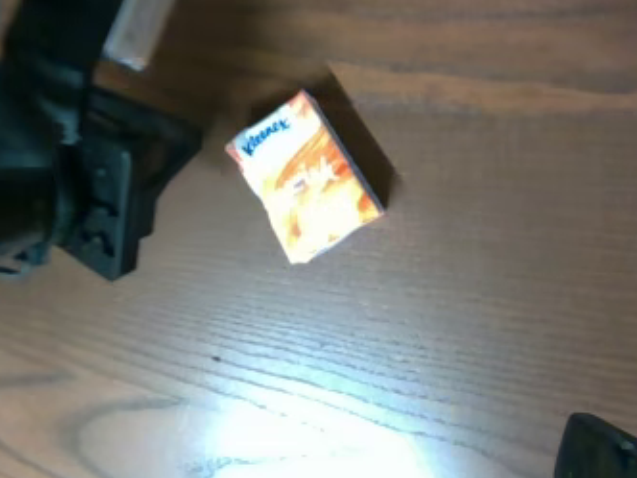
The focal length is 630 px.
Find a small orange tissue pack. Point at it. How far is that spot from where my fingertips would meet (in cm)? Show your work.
Where the fingertips would meet: at (228, 475), depth ~ 9.5 cm
Small orange tissue pack: at (302, 173), depth ~ 30.8 cm
Ahead = object depth - fingertip depth = 30.8 - 9.5 = 21.3 cm
Right of the fingertips ~ 3.6 cm
Down from the fingertips ~ -7.1 cm
Total distance = sqrt(ahead**2 + right**2 + down**2) = sqrt(21.3**2 + 3.6**2 + (-7.1)**2) = 22.7 cm
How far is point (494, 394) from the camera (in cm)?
31.3
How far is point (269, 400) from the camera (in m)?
0.358
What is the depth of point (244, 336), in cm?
36.1
